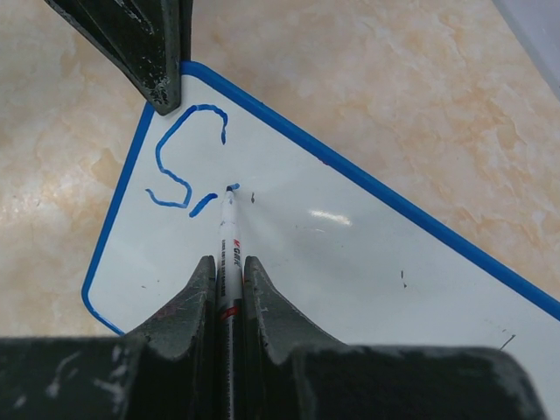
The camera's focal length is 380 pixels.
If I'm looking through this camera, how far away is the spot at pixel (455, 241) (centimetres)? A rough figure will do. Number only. 18
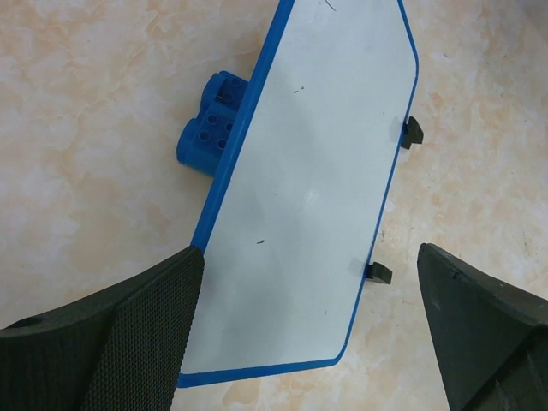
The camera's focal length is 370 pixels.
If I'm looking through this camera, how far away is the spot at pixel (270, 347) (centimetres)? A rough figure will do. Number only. 22
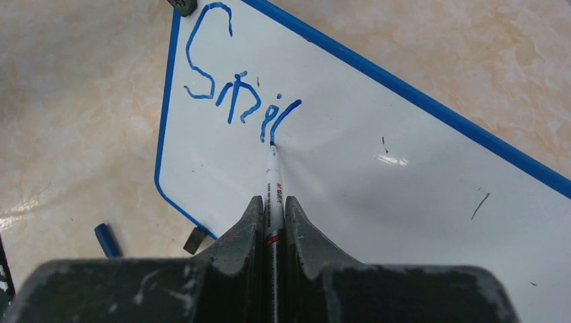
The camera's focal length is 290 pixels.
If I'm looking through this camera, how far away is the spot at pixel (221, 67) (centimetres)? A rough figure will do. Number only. 19
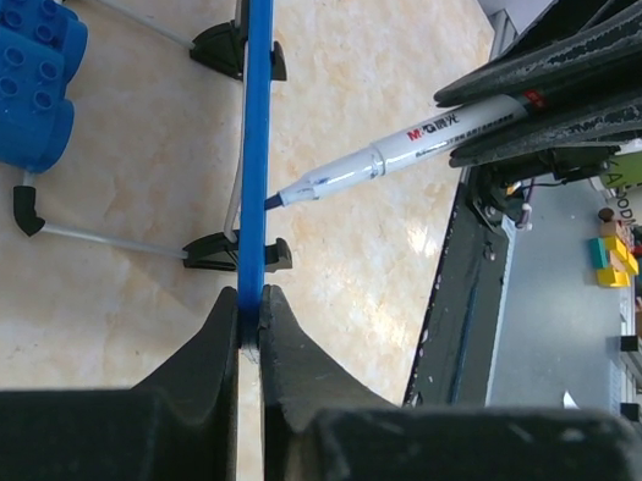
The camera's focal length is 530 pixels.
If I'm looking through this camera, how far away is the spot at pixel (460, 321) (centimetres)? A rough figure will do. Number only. 57
